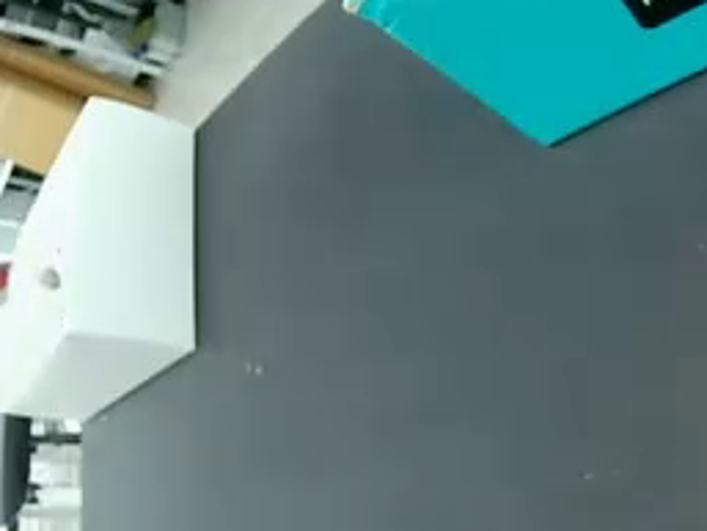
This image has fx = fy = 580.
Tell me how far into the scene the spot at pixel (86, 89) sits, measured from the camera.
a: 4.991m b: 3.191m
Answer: b
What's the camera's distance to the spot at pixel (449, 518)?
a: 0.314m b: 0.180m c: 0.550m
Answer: a
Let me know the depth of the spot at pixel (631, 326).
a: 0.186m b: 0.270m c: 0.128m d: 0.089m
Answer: b
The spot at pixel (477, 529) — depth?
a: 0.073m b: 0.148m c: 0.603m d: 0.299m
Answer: d
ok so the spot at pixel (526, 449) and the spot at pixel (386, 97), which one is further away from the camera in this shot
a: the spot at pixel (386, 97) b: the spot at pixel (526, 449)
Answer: a
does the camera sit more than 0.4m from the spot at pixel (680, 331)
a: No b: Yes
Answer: a
